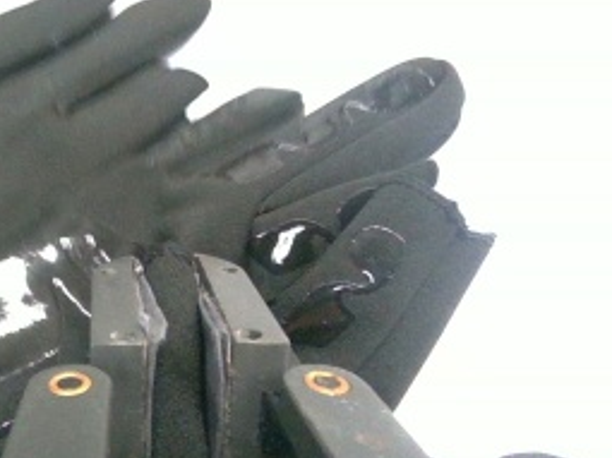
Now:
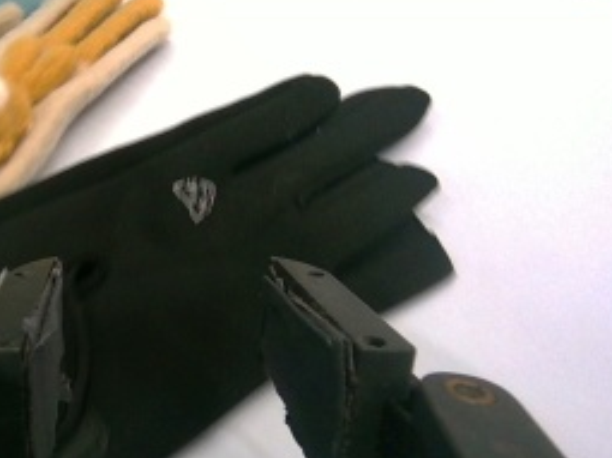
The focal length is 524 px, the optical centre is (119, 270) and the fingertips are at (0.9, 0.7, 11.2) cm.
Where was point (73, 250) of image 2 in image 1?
out of view
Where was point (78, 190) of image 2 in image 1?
out of view
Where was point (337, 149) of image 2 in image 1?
[109, 54]
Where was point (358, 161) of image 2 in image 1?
[131, 66]
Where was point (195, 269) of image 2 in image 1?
out of view
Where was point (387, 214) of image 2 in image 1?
[155, 116]
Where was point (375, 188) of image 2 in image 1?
[146, 92]
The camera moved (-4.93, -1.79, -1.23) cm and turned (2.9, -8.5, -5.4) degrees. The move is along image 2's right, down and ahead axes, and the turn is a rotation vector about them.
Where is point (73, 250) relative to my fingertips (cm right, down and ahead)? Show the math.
Same point in image 1: out of view, so can't triangulate
Depth by eye ≈ 16.3 cm
Right of the camera = (x - centre x) * depth / focal length = (73 - 119) * 16.3 / 524 = -1.4 cm
Down from the camera = (y - centre y) * depth / focal length = (250 - 270) * 16.3 / 524 = -0.6 cm
From the fingertips = (right, down, depth) - fingertips = (-1.4, -0.6, 16.3) - (0.9, 0.7, 11.2) = (-2.3, -1.3, 5.1) cm
Is that point where the fingertips would close? no
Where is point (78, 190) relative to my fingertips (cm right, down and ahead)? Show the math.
Same point in image 1: out of view, so can't triangulate
Depth by eye ≈ 17.5 cm
Right of the camera = (x - centre x) * depth / focal length = (78 - 119) * 17.5 / 524 = -1.4 cm
Down from the camera = (y - centre y) * depth / focal length = (190 - 270) * 17.5 / 524 = -2.7 cm
From the fingertips = (right, down, depth) - fingertips = (-1.4, -2.7, 17.5) - (0.9, 0.7, 11.2) = (-2.3, -3.4, 6.3) cm
Is that point where the fingertips would close? no
